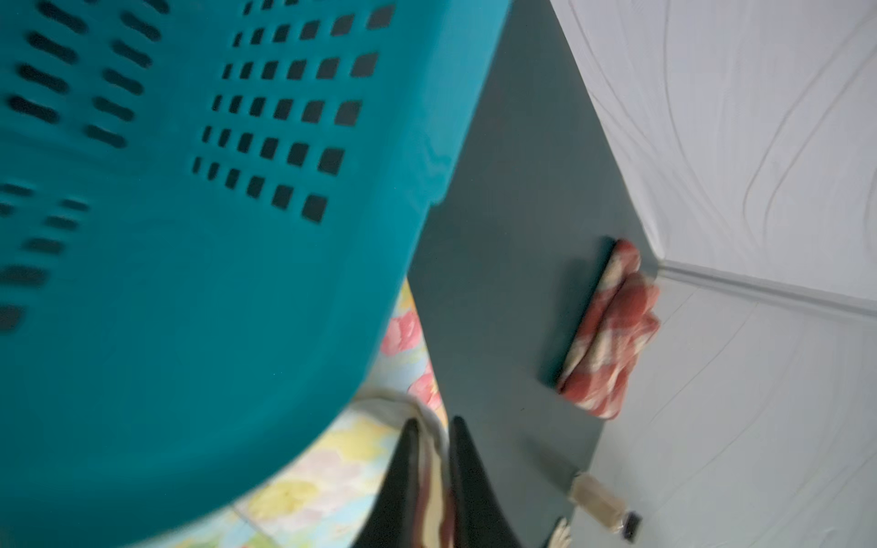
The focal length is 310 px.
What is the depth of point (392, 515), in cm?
6.1
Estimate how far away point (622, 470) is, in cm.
60.4
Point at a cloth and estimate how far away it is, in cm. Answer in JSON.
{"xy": [619, 324], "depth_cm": 39.4}
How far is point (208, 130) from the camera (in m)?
0.12
